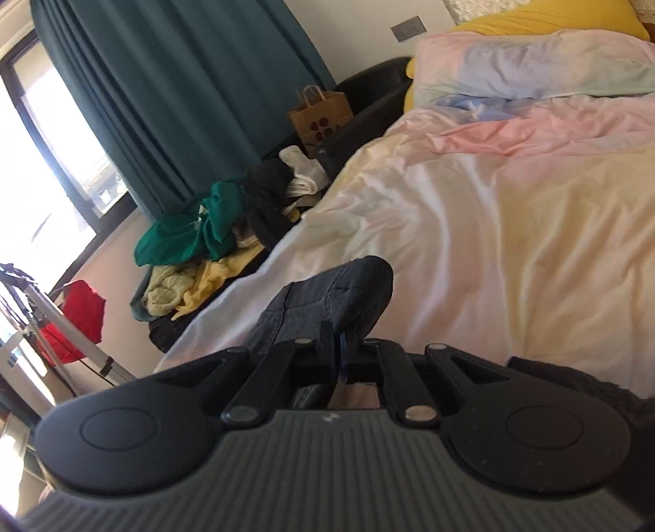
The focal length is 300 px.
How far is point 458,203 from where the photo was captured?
1.193ft

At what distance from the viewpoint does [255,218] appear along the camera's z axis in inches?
42.25

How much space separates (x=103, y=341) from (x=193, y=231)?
2.802 ft

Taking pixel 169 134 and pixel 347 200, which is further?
pixel 169 134

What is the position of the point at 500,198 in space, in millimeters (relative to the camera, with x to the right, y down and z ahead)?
(199, -67, 322)

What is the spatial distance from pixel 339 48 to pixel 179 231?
1.32m

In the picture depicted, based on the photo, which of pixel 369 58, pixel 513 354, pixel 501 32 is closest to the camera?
pixel 513 354

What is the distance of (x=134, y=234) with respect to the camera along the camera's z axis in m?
1.33

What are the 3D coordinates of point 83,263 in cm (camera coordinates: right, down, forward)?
(-132.0, 5.0, 121.3)

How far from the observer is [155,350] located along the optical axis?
1431 mm

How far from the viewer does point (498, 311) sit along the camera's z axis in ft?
0.76

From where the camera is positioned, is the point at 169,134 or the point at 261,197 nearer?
the point at 261,197

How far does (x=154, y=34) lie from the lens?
3.514ft

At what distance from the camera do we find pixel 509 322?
8.52 inches

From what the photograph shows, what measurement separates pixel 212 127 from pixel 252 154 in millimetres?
257

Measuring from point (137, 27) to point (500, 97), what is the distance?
5.508 feet

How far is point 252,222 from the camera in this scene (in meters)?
1.06

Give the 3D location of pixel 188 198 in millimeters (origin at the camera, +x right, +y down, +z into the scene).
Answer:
(-702, -270, 1347)

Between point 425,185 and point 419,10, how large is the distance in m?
1.11

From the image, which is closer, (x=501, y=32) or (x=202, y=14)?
(x=501, y=32)

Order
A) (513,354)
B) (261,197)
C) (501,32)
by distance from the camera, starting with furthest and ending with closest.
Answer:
(261,197) > (501,32) > (513,354)

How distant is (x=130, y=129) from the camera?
1.13m

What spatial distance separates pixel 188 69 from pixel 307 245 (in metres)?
1.40
